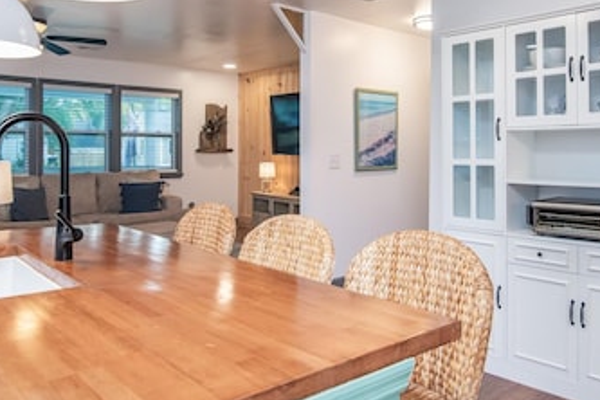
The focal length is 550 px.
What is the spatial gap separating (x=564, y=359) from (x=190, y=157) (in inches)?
238

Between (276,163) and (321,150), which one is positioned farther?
(276,163)

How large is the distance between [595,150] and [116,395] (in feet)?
10.2

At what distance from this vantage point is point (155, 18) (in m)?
4.79

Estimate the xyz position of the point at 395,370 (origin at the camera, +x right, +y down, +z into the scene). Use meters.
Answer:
(0.18, 0.32, 1.09)

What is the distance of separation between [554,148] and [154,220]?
4687 millimetres

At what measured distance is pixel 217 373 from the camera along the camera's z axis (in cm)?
92

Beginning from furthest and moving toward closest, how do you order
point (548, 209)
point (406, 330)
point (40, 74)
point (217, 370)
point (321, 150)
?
1. point (40, 74)
2. point (321, 150)
3. point (548, 209)
4. point (406, 330)
5. point (217, 370)

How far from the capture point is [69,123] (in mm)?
7021

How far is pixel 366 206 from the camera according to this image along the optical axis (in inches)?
193

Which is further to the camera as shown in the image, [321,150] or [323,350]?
[321,150]

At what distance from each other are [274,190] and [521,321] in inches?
178

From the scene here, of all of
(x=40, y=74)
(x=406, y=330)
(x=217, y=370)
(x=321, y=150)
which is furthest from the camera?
(x=40, y=74)

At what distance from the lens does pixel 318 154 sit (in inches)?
176

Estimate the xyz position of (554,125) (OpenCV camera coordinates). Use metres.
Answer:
(1.38, -0.41, 2.94)

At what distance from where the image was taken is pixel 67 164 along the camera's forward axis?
1.84 m

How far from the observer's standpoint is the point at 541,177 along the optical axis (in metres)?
3.34

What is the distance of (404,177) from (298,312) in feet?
13.7

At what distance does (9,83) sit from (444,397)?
6523mm

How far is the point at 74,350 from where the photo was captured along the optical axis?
1.02 meters

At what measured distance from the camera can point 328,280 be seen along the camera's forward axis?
5.78ft

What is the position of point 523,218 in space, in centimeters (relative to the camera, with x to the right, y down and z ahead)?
(134, 10, 332)

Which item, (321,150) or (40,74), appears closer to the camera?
(321,150)
